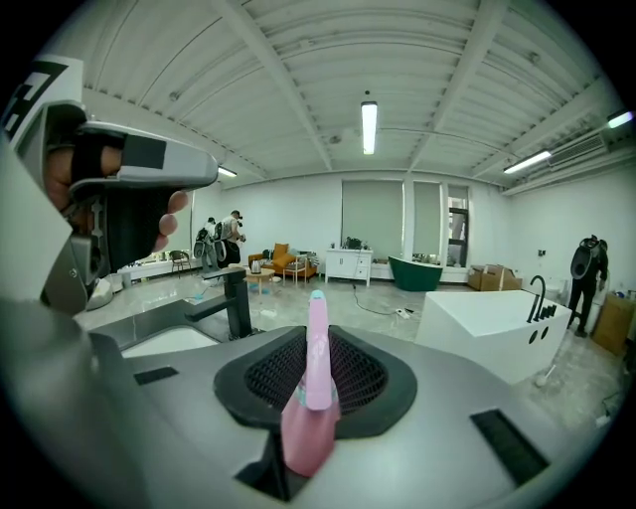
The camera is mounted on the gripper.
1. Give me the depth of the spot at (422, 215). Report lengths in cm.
330 centimetres
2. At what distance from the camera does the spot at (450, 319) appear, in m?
0.76 metres
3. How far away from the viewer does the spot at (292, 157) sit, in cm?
318 centimetres
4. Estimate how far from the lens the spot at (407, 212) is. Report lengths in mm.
3327 millimetres
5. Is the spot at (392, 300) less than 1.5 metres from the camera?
no
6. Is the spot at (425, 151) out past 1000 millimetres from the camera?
yes
